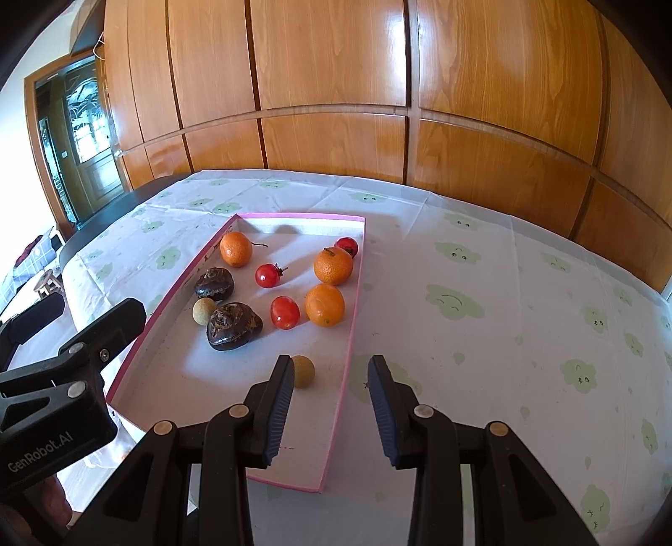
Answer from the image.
From the camera's viewpoint, is the surface at <224, 221> closer in than the surface at <344, 444>? Write 1 for yes and 0 for no.
0
From the camera's point of view, is the surface at <394, 426> more than 10 cm away? Write 1 for yes and 0 for no.
0
The surface at <148, 271> closer than the surface at <502, 476>? Write 1 for yes and 0 for no.
0
Tell me how far into the scene the surface at <320, 460> sits, measured from the camera. Answer in cm. Just the number.
14.7
Find the distance between the surface at <150, 416> and the camera. Answer in cm. Just the number.
16.2
I need the actual distance from the surface at <502, 476> to the surface at <150, 416>, not the on-screen one. Answer in cm. Just the number.
23.9
